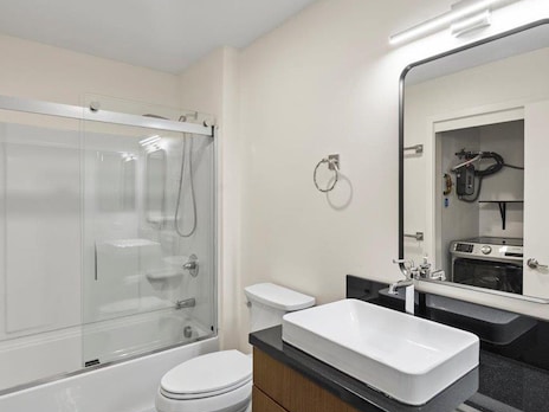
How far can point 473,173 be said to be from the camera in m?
1.25

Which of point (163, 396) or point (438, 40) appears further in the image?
point (163, 396)

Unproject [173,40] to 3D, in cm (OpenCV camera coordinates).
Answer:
(-71, -117, 256)

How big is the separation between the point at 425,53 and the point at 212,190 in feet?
5.66

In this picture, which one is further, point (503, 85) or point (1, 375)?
point (1, 375)

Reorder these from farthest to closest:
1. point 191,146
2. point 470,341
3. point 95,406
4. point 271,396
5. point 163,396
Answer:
point 191,146
point 95,406
point 163,396
point 271,396
point 470,341

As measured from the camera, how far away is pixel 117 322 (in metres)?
2.32

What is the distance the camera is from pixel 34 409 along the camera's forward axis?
1943 mm

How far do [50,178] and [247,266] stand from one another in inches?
62.0

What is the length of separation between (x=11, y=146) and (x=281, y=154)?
1.86 metres

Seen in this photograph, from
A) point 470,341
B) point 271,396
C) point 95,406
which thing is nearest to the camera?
point 470,341

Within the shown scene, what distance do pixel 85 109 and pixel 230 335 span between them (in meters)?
1.77

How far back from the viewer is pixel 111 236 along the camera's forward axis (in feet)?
7.53

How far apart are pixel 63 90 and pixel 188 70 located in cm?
95

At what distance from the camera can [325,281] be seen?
6.22 feet

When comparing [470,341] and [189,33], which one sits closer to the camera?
[470,341]

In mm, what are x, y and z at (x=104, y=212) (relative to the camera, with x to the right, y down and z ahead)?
(-1041, 41, 2267)

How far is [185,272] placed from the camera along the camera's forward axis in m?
2.60

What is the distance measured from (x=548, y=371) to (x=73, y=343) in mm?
2899

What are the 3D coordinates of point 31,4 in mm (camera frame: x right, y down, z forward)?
(-1388, -1160, 2140)

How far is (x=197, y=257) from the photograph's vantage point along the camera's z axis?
2.62 metres

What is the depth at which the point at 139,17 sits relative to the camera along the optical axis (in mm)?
2234

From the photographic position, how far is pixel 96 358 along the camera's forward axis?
2.19 m
